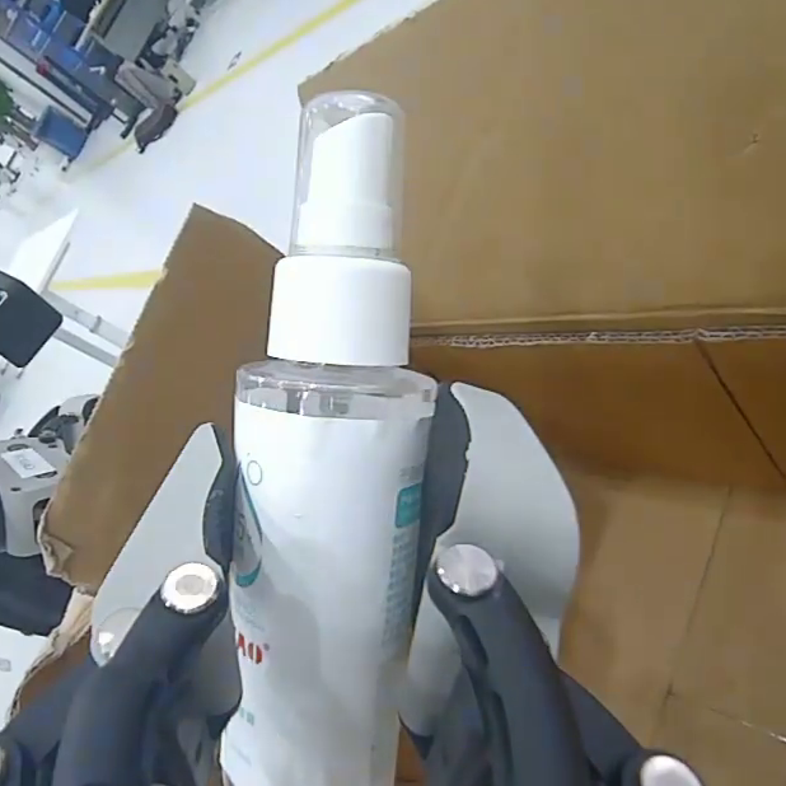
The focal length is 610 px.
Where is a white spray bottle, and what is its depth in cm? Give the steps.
Pixel: (333, 422)
Edges: (238, 456), (421, 475)
Apparent size = sqrt((421 - 238)^2 + (475 - 456)^2) = 184 px
Real size: about 3.5 cm
Depth = focal length * real size / apparent size = 610 * 3.5 / 184 = 11.6 cm
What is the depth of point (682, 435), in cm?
27.4
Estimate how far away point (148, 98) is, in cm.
423.0
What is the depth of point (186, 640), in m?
0.080
